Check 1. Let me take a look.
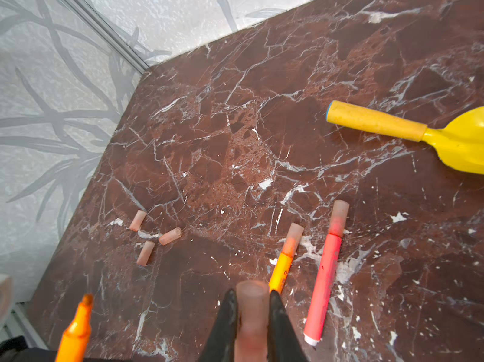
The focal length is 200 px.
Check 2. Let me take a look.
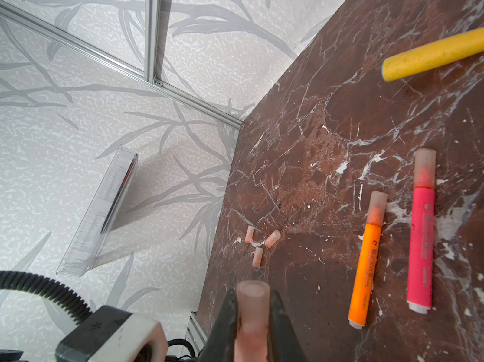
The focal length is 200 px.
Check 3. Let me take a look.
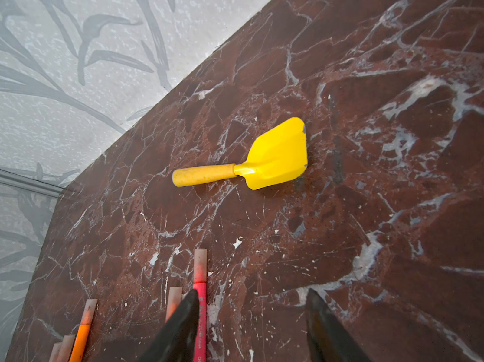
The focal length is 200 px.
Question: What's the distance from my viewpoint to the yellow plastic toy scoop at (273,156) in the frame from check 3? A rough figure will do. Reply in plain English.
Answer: The distance between the camera and the yellow plastic toy scoop at (273,156) in the frame from check 3 comes out to 10 in.

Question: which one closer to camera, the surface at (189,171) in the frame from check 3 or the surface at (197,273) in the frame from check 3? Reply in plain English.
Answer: Of the surface at (197,273) in the frame from check 3 and the surface at (189,171) in the frame from check 3, the one nearer the lens is the surface at (197,273) in the frame from check 3.

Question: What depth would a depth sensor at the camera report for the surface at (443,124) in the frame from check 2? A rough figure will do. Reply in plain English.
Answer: The surface at (443,124) in the frame from check 2 appears at a camera distance of 8 in.

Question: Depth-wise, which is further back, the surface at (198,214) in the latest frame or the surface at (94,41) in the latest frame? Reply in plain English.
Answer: Between the surface at (94,41) in the latest frame and the surface at (198,214) in the latest frame, the one that lies farther from the camera is the surface at (94,41) in the latest frame.

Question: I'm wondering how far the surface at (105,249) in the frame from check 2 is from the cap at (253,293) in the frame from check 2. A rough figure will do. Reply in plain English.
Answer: The cap at (253,293) in the frame from check 2 and the surface at (105,249) in the frame from check 2 sit about 29 in from each other.

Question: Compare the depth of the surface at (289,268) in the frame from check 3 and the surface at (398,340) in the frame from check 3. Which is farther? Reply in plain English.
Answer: Of the two, the surface at (289,268) in the frame from check 3 and the surface at (398,340) in the frame from check 3, the farther is the surface at (289,268) in the frame from check 3.

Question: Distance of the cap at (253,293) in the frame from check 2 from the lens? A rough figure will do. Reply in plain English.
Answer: The depth of the cap at (253,293) in the frame from check 2 is 4 in.

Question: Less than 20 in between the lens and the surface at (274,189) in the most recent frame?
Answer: Yes

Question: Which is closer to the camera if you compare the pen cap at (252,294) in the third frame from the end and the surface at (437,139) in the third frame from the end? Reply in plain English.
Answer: Between the pen cap at (252,294) in the third frame from the end and the surface at (437,139) in the third frame from the end, the one more in the foreground is the pen cap at (252,294) in the third frame from the end.

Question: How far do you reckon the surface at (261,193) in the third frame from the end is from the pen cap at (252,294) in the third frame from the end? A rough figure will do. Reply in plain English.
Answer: The 3D distance between the surface at (261,193) in the third frame from the end and the pen cap at (252,294) in the third frame from the end comes to 8 in.

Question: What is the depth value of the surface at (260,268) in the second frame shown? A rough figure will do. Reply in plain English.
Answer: The z-distance from the camera to the surface at (260,268) in the second frame shown is 16 in.

